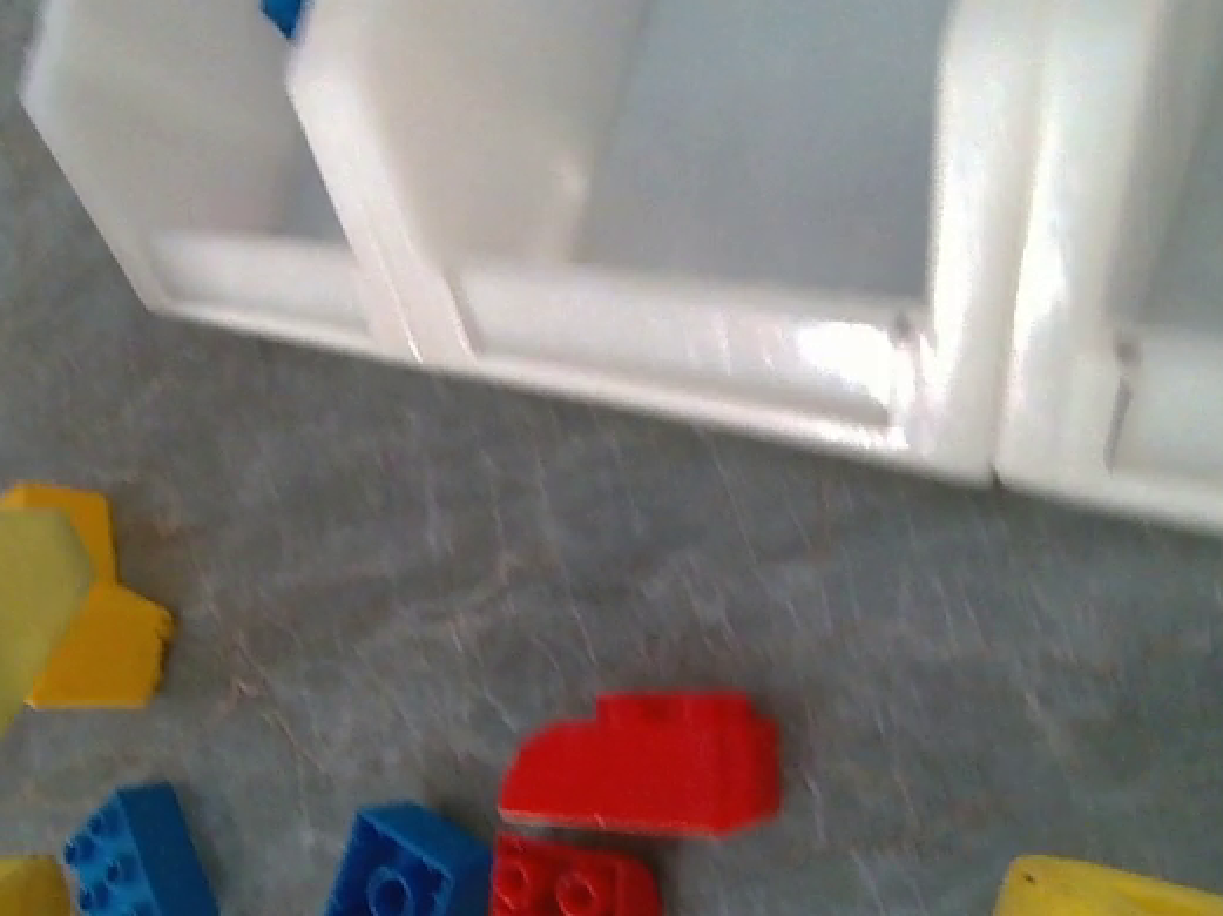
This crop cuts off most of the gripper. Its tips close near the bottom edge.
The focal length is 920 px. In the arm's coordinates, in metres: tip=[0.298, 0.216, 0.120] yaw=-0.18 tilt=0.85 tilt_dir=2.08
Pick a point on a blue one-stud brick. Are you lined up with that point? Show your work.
Blue one-stud brick: pixel (409, 903)
Spot straight below the gripper: (849, 807)
Offset right in the image ≈ -0.093 m
Offset up in the image ≈ -0.024 m
Image right, in the arm's axes = (cos(yaw), sin(yaw)) = (cos(-0.18), sin(-0.18)) = (0.984, -0.179)
Image up, in the arm's axes = (-sin(yaw), cos(yaw)) = (0.179, 0.984)
Move = offset right · image right + offset up · image up = -0.093 · (0.984, -0.179) + (-0.024) · (0.179, 0.984) = (-0.096, -0.007) m
New position = tip + move = (0.298, 0.216) + (-0.096, -0.007) = (0.202, 0.209) m
Distance to move = √((-0.096)² + (-0.007)²) = 0.096 m
Lined up (within 0.02 m)? 0.096 ≥ 0.02, so no
